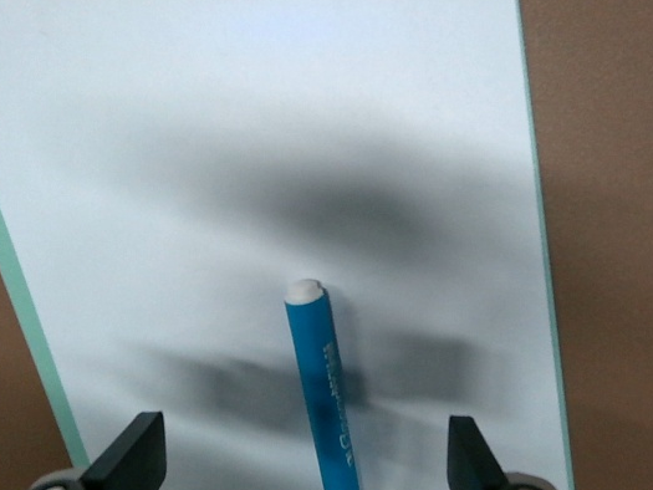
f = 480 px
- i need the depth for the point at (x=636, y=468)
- 19.7 cm
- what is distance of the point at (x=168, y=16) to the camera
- 17.8 cm
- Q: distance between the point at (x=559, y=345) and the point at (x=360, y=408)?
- 8.6 cm
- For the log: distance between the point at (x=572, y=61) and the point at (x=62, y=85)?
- 18.9 cm
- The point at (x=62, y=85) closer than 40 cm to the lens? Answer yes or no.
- Yes
